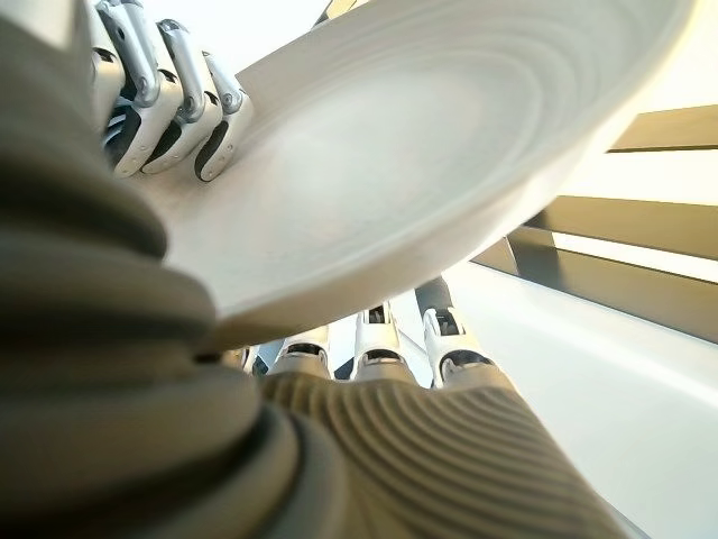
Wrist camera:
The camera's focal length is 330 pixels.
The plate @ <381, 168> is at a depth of 11.6cm.
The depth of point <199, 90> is 15.1cm.
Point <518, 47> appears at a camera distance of 11.1cm.
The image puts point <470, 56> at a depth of 12.1cm.
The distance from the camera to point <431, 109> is 12.1cm.
